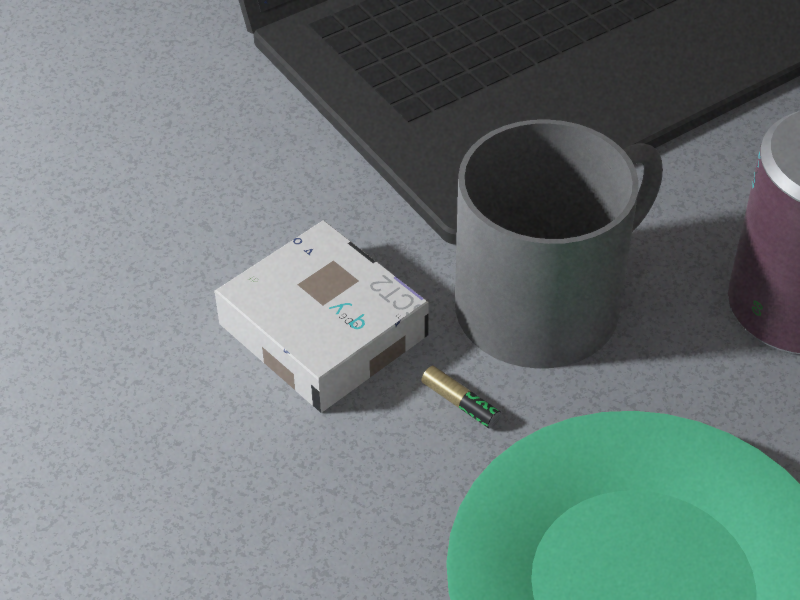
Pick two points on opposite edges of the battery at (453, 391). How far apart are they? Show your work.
True size ≈ 4.5 cm
Endpoints: (424, 372), (497, 421)
Size in the image = √((497 − 424)² + (421 − 372)²) = 88 px
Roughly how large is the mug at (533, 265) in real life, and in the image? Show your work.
True size ≈ 12.6 cm
Endpoints: (506, 362), (575, 124)
Size in the image = √((575 − 506)² + (362 − 124)²) = 248 px
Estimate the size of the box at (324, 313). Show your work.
True size ≈ 8.5 cm
Endpoints: (263, 260), (384, 366)
Size in the image = √((384 − 263)² + (366 − 260)²) = 161 px
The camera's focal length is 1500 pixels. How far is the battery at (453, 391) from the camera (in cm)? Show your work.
Distance = focal length × true size ÷ size in the image = 1500 × 4.5 ÷ 88 = 76.7 cm
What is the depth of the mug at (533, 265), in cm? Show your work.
Distance = focal length × true size ÷ size in the image = 1500 × 12.6 ÷ 248 = 76.2 cm
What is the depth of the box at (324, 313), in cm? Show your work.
Distance = focal length × true size ÷ size in the image = 1500 × 8.5 ÷ 161 = 79.2 cm
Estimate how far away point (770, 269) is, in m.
0.74
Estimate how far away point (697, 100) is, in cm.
88.7
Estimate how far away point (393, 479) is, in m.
0.72
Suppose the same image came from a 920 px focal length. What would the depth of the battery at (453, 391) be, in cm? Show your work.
Distance = focal length × true size ÷ size in the image = 920 × 4.5 ÷ 88 = 47.0 cm
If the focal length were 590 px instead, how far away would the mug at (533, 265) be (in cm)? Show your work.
Distance = focal length × true size ÷ size in the image = 590 × 12.6 ÷ 248 = 30.0 cm
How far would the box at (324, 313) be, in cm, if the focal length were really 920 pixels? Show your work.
Distance = focal length × true size ÷ size in the image = 920 × 8.5 ÷ 161 = 48.6 cm
